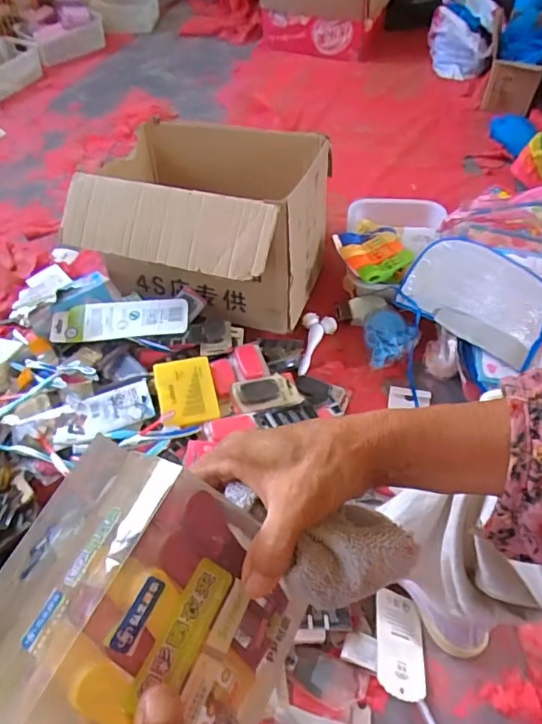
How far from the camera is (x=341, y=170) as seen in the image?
4.256 ft

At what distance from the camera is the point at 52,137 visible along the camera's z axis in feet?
5.09

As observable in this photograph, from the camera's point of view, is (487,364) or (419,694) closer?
(419,694)

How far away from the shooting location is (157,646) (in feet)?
0.79

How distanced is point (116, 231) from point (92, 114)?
1.02 metres

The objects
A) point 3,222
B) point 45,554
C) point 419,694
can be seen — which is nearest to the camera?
point 45,554

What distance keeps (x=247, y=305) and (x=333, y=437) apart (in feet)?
2.26

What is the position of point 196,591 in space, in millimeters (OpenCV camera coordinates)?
(-36, 110, 252)

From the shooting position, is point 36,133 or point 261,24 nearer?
point 36,133

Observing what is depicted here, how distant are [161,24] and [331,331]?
1.50 metres

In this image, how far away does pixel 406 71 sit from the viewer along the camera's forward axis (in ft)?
5.54

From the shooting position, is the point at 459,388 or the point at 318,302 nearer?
the point at 459,388

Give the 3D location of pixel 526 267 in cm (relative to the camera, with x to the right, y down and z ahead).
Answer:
(48.4, -17.8, 99.5)

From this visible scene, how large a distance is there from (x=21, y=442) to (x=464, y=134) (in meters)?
1.32

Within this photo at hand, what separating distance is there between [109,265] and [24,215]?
0.44 metres

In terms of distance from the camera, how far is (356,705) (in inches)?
25.23

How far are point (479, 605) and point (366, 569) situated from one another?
0.815ft

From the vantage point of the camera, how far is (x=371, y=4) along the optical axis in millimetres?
1687

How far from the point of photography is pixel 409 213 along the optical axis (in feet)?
3.88

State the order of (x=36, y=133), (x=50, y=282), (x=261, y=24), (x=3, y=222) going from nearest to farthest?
(x=50, y=282), (x=3, y=222), (x=36, y=133), (x=261, y=24)

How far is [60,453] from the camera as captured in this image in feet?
2.56

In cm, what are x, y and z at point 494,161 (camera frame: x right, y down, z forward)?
(58.1, -52.1, 136.9)

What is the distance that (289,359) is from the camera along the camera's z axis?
94.3 centimetres
